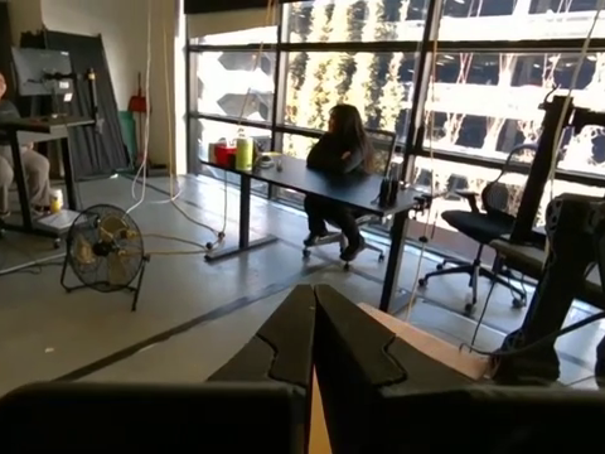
Prompt: the depth at the spot at <546, 56>?
Response: It's 9.9 ft away.

Prompt: Note to self: check how much farther the spot at <599, 172> is from the camera than the spot at <359, 313>.
Response: About 9.5 ft.

Prompt: Give me the direct distance from the spot at <437, 39> to the spot at <599, 172>.
Response: Somewhere around 5.1 ft.

Prompt: Give an estimate of the distance between the spot at <359, 313> and the spot at <289, 24>.
Response: I'd say 15.6 ft.

Prompt: hey which is further back, the spot at <437, 39> or the spot at <289, 24>
Response: Probably the spot at <289, 24>.

Prompt: What is the depth value of the spot at <463, 32>?
Response: Close to 10.8 ft.

Prompt: How far is the spot at <434, 233> from where the picture was taken?
Response: Looks like 10.9 ft.

